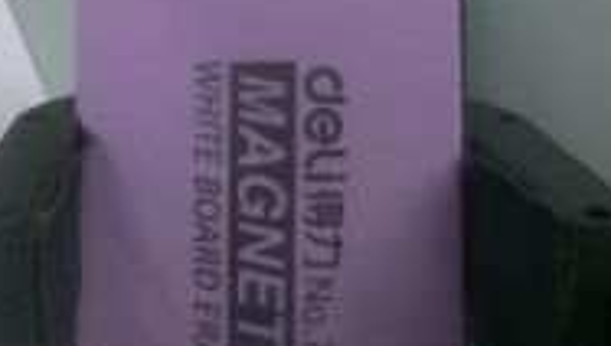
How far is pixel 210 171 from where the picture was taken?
8.8cm

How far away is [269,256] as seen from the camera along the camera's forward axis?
0.293 ft

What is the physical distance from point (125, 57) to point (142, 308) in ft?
0.105

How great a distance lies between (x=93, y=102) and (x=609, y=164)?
67mm

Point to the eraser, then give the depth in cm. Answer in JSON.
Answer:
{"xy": [266, 11], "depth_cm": 8.5}

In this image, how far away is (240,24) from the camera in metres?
0.085

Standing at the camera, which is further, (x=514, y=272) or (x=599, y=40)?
(x=599, y=40)

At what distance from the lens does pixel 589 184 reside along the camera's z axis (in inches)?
3.11

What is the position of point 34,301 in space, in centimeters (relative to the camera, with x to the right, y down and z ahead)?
(-2.8, 1.3, 7.0)

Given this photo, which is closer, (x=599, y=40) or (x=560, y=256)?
(x=560, y=256)

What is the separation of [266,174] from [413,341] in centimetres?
2.6

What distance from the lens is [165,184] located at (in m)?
0.089

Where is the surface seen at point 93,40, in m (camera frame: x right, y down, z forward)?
(-0.026, -0.016, 0.085)

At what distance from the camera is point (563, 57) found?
4.20 inches

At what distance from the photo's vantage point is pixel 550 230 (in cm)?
7.5

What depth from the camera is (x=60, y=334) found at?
0.077m
